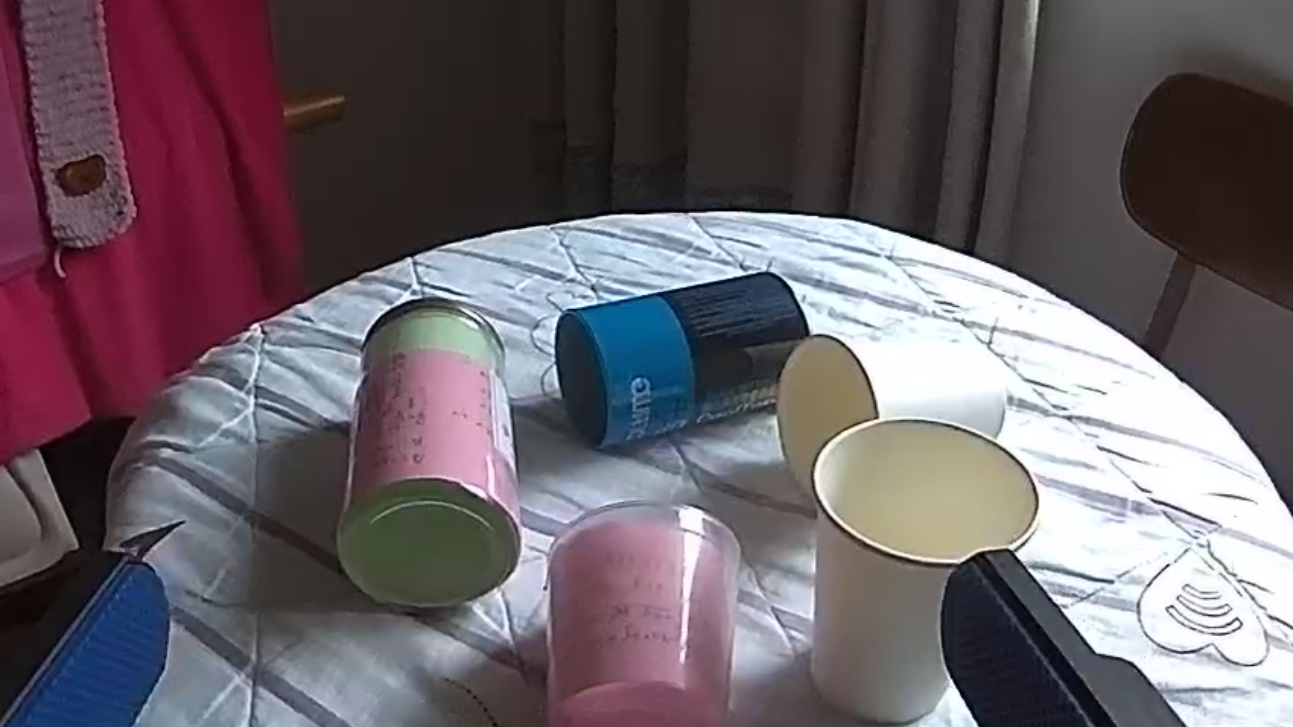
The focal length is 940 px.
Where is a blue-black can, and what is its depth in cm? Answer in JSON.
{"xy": [700, 353], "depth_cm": 41.1}
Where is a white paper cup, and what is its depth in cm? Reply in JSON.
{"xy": [911, 498], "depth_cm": 29.9}
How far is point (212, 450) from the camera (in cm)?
42.7
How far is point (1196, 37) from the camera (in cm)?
77.4
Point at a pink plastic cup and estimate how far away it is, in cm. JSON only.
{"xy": [641, 574], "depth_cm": 28.1}
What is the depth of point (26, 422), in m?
1.05
